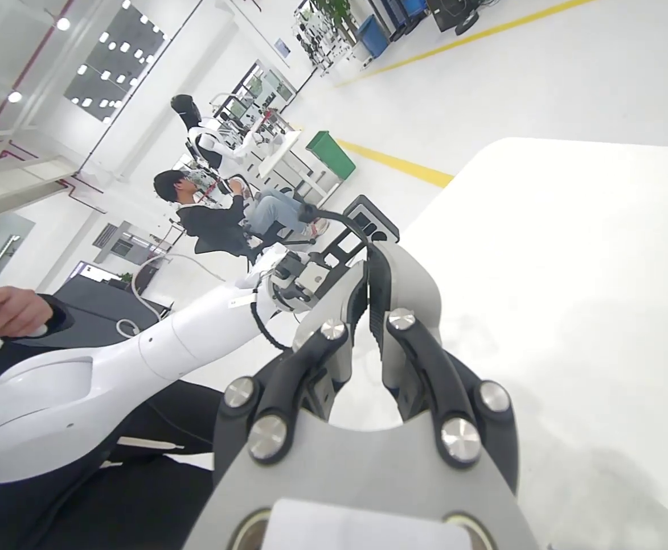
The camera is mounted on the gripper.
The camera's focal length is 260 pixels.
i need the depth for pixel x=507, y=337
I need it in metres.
About 0.28 metres.

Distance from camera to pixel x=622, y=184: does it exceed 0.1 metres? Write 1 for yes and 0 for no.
1

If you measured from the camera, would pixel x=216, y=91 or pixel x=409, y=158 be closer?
Pixel x=409, y=158.

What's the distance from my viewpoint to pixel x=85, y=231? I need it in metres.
About 5.62 metres.

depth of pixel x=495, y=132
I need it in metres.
About 1.36 metres.

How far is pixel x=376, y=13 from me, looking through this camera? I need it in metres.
About 3.82 metres.

